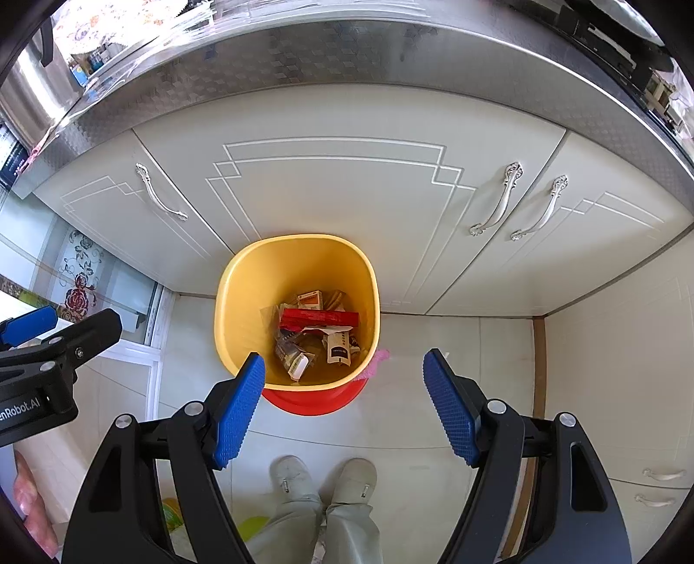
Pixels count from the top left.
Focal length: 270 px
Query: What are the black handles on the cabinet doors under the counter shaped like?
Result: They're silver, not black, and curved.
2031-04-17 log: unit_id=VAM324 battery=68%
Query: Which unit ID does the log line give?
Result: The log line gives the unit ID as VAM324.
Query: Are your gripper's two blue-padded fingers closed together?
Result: No, they're wide apart.
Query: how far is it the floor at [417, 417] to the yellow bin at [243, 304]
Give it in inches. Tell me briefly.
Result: Between the floor at [417, 417] and the yellow bin at [243, 304], the distance is 23.9in.
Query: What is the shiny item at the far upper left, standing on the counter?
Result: It looks like a shiny metal container, such as a pot or kettle.
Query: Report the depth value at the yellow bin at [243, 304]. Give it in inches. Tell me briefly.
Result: Measured from the camera, the yellow bin at [243, 304] is 15.7in away.
